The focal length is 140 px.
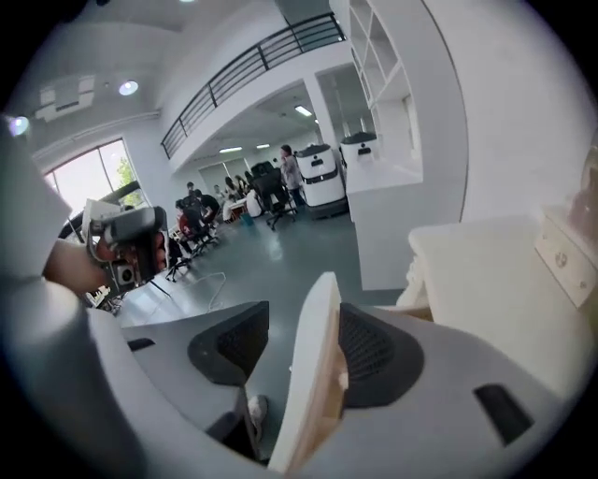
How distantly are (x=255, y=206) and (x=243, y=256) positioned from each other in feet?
5.909

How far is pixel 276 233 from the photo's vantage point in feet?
7.895

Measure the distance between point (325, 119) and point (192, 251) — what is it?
12.920ft

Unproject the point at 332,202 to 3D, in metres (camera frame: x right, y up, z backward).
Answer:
(0.459, 0.496, -2.113)

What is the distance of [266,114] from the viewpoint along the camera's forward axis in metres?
3.170

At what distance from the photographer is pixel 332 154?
186.3 cm

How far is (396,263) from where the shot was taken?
78.6 centimetres

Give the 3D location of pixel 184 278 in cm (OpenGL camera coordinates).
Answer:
(-220.2, -81.4, -212.3)

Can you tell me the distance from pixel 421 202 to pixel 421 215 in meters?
0.072

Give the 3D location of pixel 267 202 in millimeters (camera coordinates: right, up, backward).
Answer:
(-615, 573, -2430)

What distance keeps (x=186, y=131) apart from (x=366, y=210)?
17.630ft

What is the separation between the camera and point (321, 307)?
24.9 centimetres

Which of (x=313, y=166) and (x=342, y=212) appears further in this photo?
(x=342, y=212)

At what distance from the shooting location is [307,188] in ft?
6.917

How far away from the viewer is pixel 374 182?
66.4 cm

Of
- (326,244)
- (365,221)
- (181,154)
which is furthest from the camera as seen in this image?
(181,154)

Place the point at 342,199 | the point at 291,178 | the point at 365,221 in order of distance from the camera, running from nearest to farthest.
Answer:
the point at 365,221
the point at 342,199
the point at 291,178

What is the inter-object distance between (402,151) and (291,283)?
1.592 meters

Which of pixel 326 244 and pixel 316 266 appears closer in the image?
pixel 316 266

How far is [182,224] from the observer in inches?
93.64

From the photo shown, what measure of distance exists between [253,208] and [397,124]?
3.363 m

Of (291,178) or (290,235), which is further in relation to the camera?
(291,178)

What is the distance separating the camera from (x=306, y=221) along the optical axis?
7.911 feet
